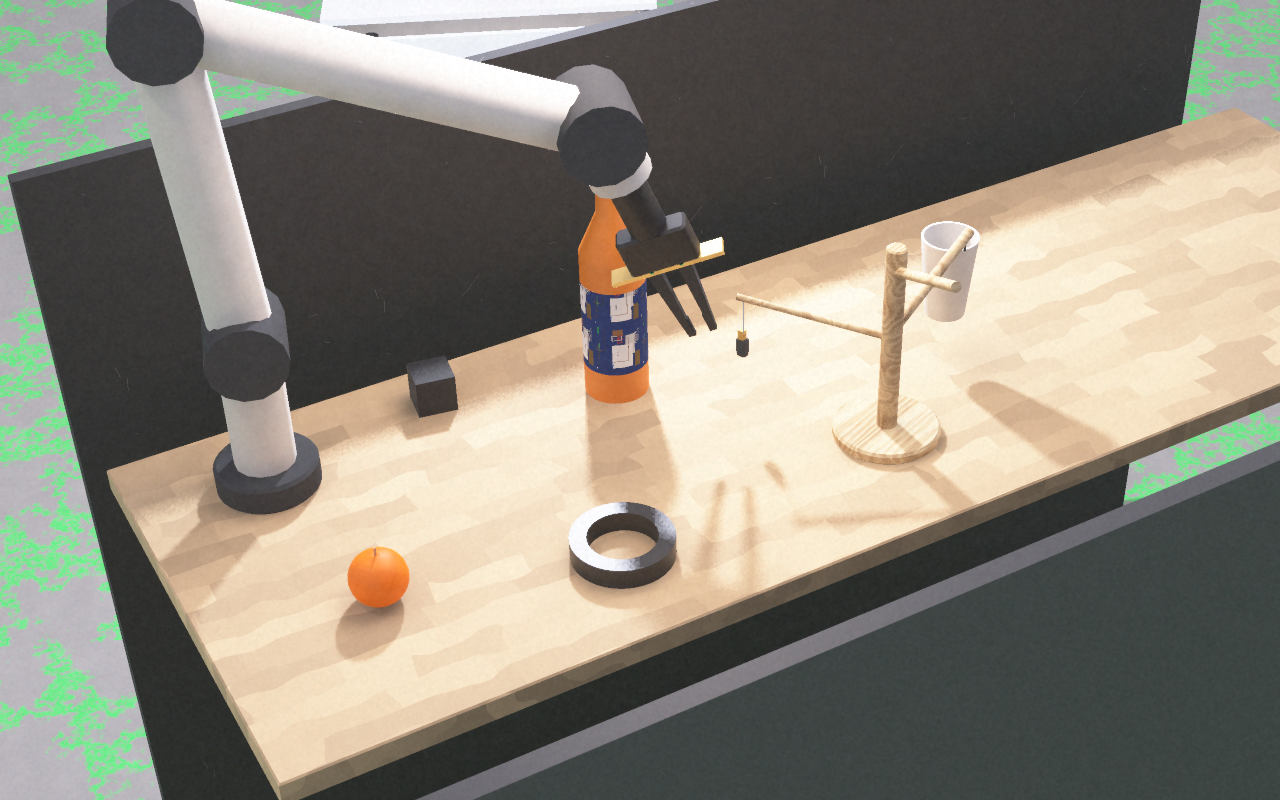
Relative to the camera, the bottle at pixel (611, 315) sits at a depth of 2.16 m.
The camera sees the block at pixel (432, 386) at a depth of 2.20 m.
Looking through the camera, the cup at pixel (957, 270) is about 2.17 m away.
